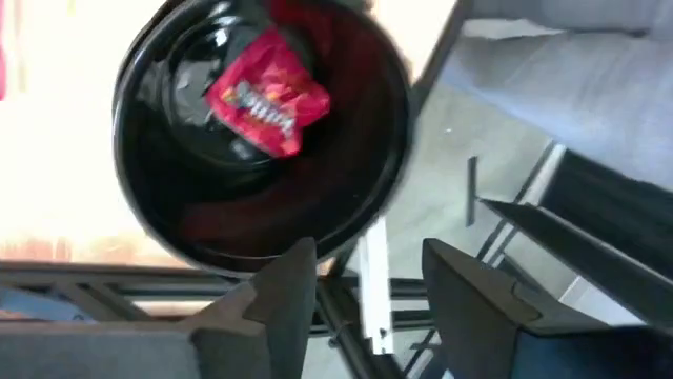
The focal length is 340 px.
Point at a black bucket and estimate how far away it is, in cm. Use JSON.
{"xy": [358, 200], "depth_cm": 21.1}
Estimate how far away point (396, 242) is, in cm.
173.2
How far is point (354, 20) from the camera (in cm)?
15.4
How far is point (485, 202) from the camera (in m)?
1.811
